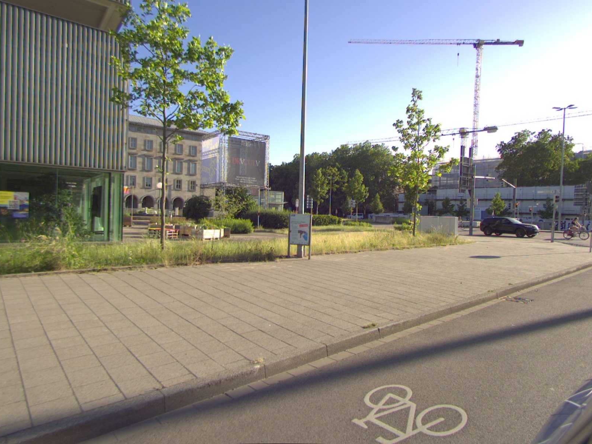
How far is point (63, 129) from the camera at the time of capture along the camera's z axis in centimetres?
1229

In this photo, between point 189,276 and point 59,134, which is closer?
point 189,276

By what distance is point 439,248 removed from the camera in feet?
47.9

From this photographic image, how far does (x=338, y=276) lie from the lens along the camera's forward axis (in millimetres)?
8002

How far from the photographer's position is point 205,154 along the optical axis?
36601 millimetres

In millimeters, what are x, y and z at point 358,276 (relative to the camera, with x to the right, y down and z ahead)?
(1364, 1141, 8130)

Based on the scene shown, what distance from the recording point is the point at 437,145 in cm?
1851

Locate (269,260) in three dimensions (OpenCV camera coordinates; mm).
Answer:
(-711, 978, 9759)

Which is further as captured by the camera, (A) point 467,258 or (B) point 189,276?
(A) point 467,258

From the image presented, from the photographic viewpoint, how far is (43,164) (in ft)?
39.2

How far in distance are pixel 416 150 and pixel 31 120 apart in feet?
50.3

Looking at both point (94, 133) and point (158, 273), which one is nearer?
point (158, 273)

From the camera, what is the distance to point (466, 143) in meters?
33.6

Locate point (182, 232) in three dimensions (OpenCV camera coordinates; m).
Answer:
(-6.15, 0.54, 19.68)

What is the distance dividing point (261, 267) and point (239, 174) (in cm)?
2720

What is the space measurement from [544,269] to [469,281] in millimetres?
4057

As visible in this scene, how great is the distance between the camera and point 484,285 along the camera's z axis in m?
7.87

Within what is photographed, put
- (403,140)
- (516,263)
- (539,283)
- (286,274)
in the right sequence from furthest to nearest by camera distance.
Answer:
(403,140)
(516,263)
(539,283)
(286,274)

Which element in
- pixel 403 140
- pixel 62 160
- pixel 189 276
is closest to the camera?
pixel 189 276

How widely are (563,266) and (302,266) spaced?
27.4 ft

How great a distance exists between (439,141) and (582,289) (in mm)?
11345

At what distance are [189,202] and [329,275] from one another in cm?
2842

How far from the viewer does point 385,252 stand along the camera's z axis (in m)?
12.7
